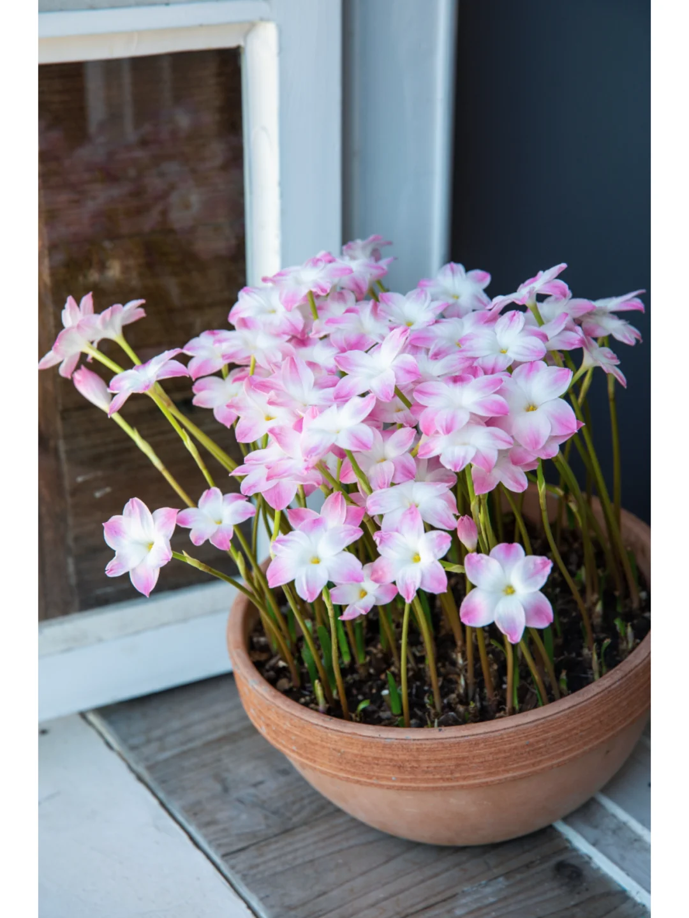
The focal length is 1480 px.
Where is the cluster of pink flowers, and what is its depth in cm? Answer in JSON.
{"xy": [370, 424], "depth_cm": 90.3}
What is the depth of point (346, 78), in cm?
113.2
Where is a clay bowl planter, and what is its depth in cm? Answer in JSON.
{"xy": [462, 756], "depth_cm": 93.6}
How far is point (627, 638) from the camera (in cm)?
103.0
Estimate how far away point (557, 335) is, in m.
0.93
